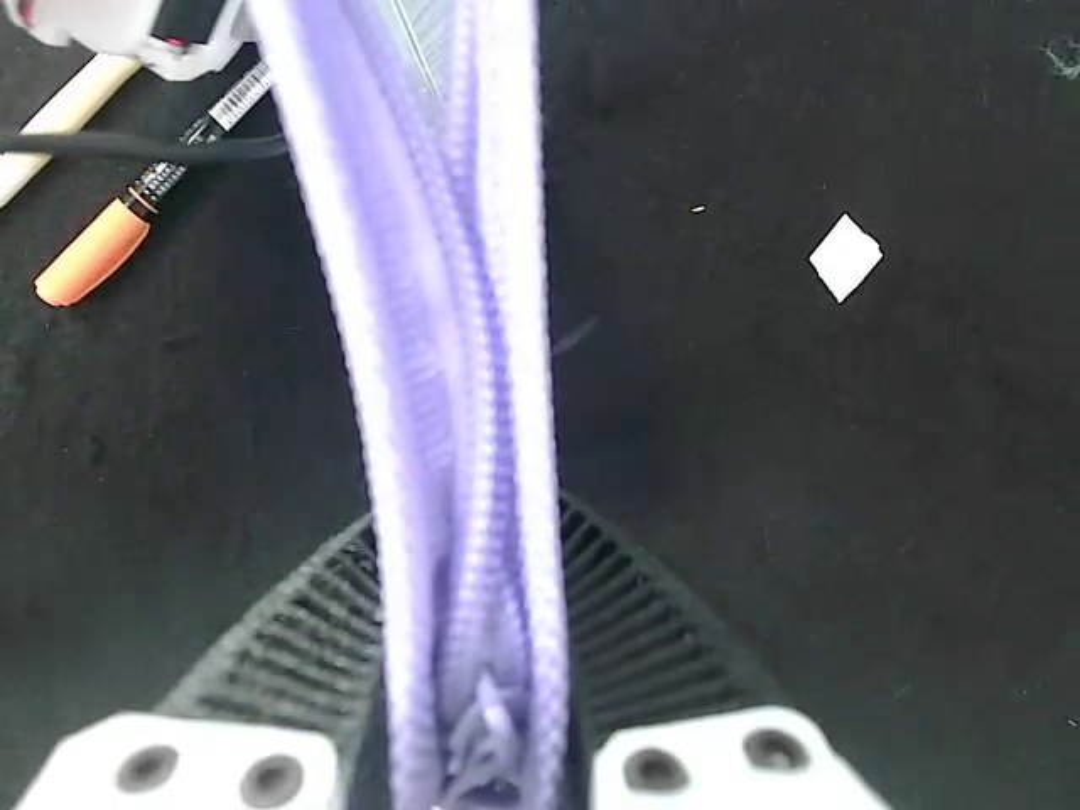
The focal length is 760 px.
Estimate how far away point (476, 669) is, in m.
0.102
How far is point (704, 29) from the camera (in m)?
0.265
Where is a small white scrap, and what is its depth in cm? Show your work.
Location: (844, 259)
Edges: (821, 282), (866, 233)
Span in the image = sqrt((866 - 821)**2 + (282 - 233)**2) = 67 px
Physical span ~ 2.3 cm
Distance = focal length * physical span / span in the image = 760 * 2.3 / 67 = 26.1 cm
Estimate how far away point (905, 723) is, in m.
0.288
